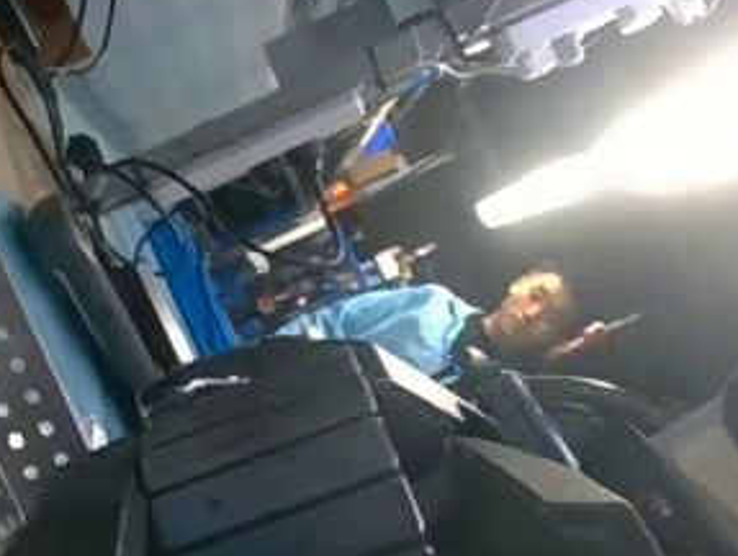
What's the depth to point (402, 523)? No need to be exact. Reply in plain English. Its depth is about 9 cm.
Compare the depth of point (181, 191) and point (109, 536). Which is farther? Reply in plain English. I think point (181, 191).
Give the depth of point (405, 63) relative to the camera. No need to be exact. Reply in plain English. Somewhere near 98 cm.
Of point (150, 446) and point (196, 191), which sits deeper in the scene? Reply in plain English. Point (196, 191) lies farther out.
